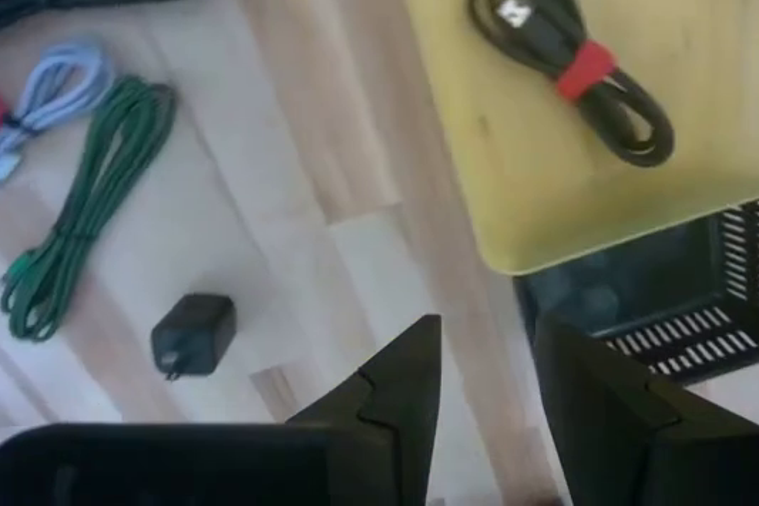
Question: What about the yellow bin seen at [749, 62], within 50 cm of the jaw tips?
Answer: yes

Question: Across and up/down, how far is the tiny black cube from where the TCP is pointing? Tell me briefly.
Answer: 14.4 cm to the left and 7.0 cm down.

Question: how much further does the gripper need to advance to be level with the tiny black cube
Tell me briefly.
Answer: 11.6 cm in the pointing direction.

